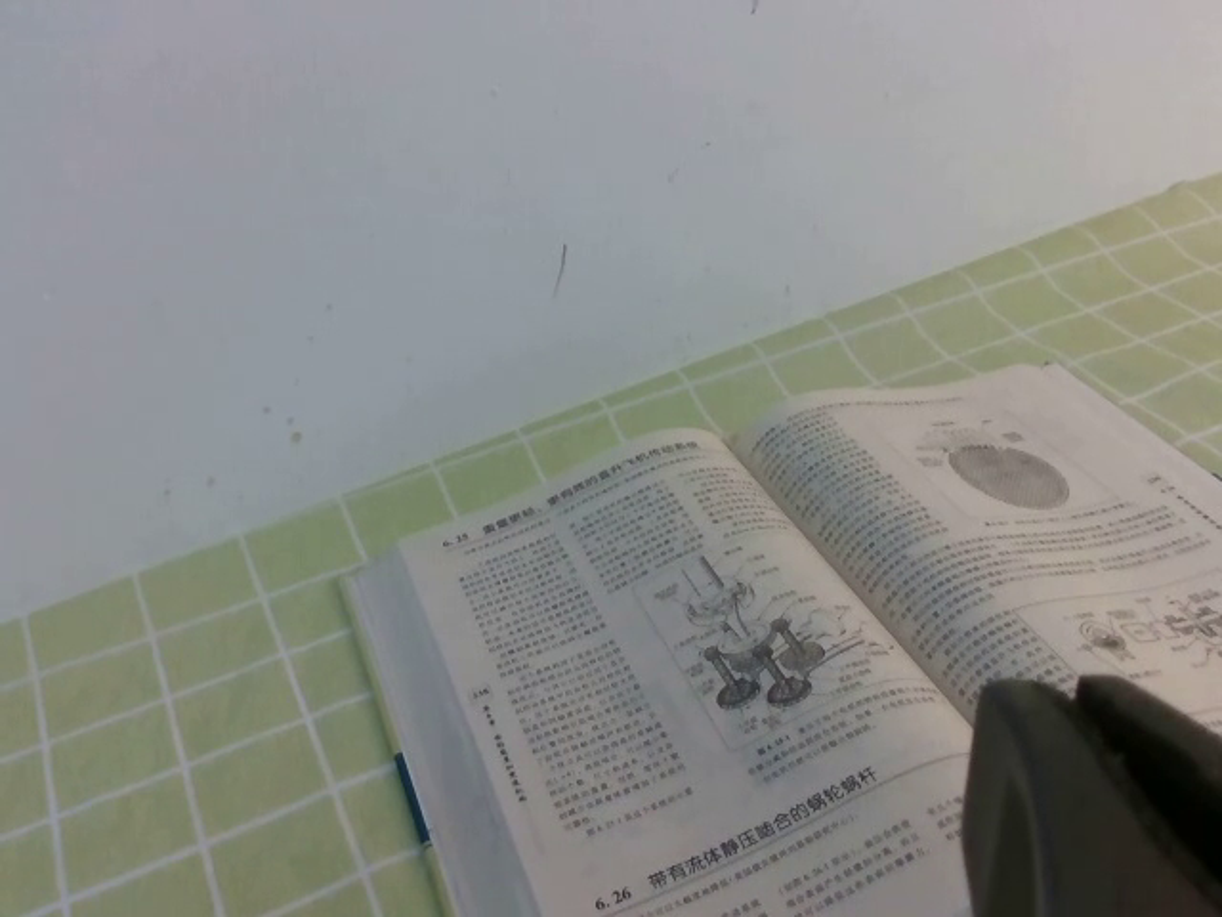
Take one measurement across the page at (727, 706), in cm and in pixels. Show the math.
Real size ≈ 16.4 cm
Edge pixels: (499, 804), (891, 637)
Size in the image = √((891 - 499)² + (804 - 637)²) = 426 px
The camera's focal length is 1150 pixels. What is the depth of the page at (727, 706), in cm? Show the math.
Depth = focal length · real size / size in the image = 1150 · 16.4 / 426 = 44.3 cm
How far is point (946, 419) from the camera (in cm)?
61.3
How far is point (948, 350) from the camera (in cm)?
68.5
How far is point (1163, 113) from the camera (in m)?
0.764
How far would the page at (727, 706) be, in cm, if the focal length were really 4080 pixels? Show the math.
Depth = focal length · real size / size in the image = 4080 · 16.4 / 426 = 157.1 cm
